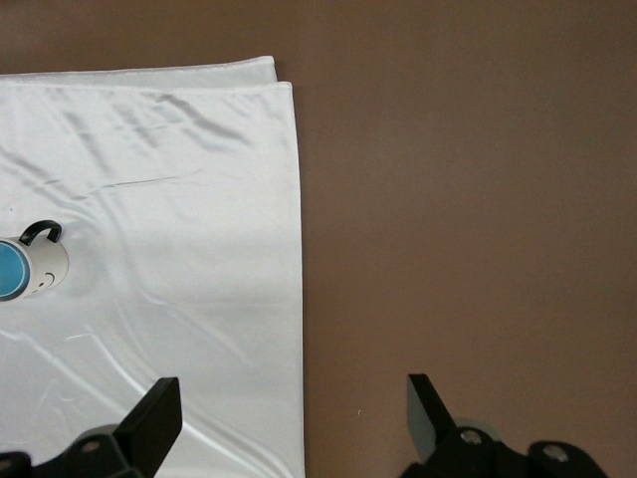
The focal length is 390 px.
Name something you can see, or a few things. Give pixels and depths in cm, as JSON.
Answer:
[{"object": "cup", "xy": [10, 271], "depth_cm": 52.4}, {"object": "cloth", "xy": [179, 199], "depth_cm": 60.2}, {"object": "mug", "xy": [45, 267], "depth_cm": 57.3}]

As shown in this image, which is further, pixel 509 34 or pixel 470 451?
pixel 509 34

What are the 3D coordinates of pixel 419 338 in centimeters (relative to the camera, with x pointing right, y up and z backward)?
(16.0, -15.8, -62.3)

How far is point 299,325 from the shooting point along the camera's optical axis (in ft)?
2.041

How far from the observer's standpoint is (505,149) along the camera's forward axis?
1.930 ft

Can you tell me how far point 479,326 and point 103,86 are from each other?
2.292 feet

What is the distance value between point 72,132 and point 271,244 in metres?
0.353

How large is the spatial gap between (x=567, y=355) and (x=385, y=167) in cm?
42.6

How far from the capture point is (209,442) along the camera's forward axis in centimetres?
64.6

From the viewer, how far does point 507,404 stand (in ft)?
2.079

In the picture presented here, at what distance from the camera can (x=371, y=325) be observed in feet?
2.040

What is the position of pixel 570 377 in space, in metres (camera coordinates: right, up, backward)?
(0.411, -0.226, -0.626)

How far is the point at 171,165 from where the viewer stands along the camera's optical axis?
59.6 cm

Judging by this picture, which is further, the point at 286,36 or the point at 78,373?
the point at 78,373

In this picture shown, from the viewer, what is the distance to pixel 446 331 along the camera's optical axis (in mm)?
621

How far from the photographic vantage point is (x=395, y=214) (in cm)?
60.1

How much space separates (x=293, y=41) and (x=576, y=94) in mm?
436

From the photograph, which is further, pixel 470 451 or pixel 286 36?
pixel 286 36
